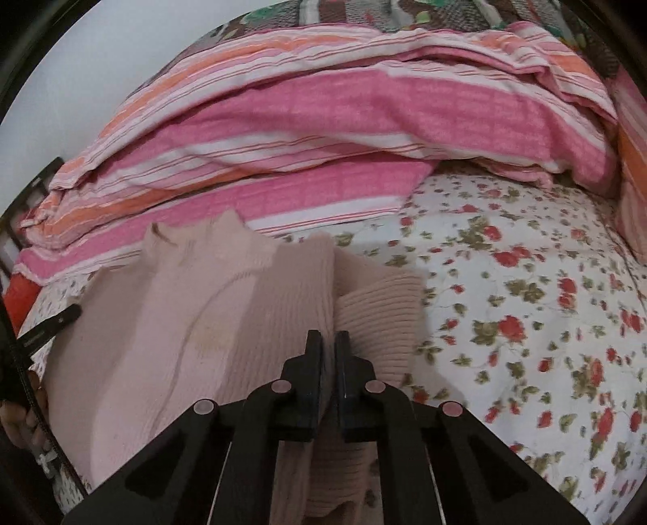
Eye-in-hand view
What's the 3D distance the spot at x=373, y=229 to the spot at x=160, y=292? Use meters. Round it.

The distance is about 0.20 m.

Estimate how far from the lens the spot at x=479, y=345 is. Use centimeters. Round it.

About 12 cm from the camera.

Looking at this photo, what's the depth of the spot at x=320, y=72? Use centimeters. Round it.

Its depth is about 18 cm.

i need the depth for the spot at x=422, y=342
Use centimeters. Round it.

The camera is 13 cm from the spot at x=422, y=342.

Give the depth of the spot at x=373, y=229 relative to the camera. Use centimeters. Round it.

About 21 cm from the camera.

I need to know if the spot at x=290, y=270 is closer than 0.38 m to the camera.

yep

